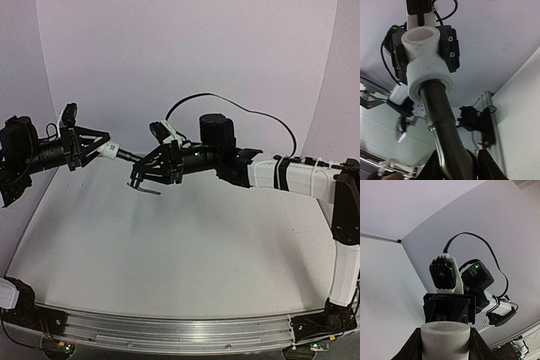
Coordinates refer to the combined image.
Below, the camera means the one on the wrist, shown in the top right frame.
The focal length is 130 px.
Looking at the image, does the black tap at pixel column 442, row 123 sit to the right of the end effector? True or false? False.
